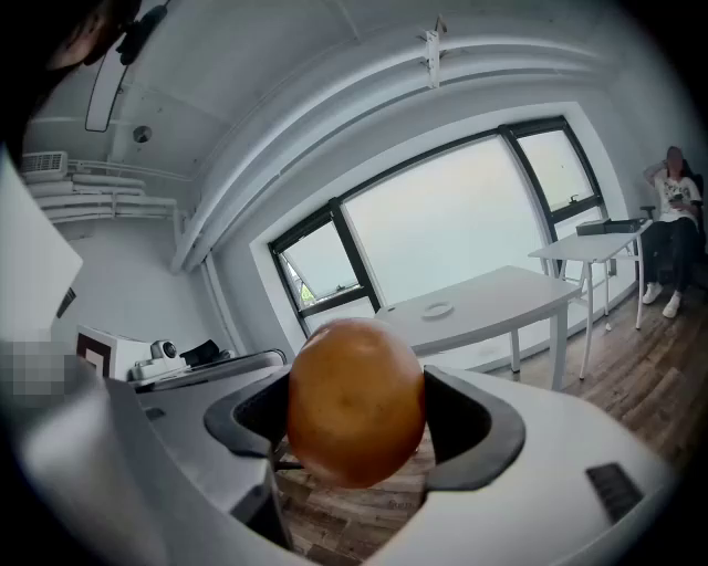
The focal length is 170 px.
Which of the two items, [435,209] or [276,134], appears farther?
[435,209]

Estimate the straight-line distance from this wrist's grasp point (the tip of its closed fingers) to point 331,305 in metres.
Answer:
1.556

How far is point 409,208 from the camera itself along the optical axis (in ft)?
4.239

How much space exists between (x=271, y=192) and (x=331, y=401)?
165.9 cm

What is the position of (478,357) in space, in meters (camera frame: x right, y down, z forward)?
(0.983, 0.607, 1.093)

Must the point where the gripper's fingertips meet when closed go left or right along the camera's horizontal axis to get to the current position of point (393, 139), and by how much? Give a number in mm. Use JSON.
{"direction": "right", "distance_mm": 263}

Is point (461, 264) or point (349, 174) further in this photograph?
point (461, 264)

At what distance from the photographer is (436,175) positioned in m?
1.159

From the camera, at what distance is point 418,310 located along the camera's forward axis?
2.693ft

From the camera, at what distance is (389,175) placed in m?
1.240

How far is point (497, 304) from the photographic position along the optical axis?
499 mm

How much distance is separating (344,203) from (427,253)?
2.832ft

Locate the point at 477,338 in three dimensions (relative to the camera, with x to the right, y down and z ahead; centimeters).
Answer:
(38.2, 17.9, 44.2)

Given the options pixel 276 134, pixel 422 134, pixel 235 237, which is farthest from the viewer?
pixel 235 237

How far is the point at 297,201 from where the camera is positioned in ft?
4.098

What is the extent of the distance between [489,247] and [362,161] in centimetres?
118.2

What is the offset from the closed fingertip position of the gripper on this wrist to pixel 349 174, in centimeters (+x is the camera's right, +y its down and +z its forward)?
(-4.1, -84.8, 99.7)

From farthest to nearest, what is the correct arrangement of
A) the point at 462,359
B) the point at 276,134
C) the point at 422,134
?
the point at 462,359 → the point at 422,134 → the point at 276,134

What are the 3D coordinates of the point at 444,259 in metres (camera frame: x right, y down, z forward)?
(0.731, -0.188, 1.278)

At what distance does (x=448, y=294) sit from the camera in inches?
32.90

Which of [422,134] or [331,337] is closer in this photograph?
[331,337]

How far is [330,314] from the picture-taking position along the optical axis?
5.599 ft

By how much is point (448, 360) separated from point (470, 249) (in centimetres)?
95.4

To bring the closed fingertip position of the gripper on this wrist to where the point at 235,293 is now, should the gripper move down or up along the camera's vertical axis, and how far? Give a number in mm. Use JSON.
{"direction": "down", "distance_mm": 87}

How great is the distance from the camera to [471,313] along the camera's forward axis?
539mm

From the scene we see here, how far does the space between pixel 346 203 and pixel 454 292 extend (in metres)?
1.181

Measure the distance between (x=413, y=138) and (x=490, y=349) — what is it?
1.697 m
